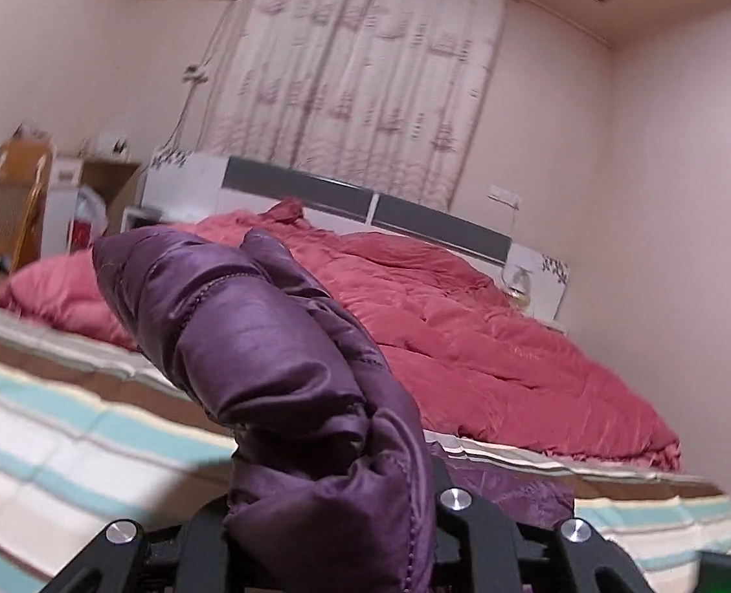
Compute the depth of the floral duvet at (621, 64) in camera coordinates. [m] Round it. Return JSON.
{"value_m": null}
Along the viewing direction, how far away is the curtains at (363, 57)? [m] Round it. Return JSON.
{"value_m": 2.2}
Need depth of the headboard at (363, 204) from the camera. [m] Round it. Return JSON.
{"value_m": 2.4}
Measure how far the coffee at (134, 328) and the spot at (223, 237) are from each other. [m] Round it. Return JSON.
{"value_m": null}
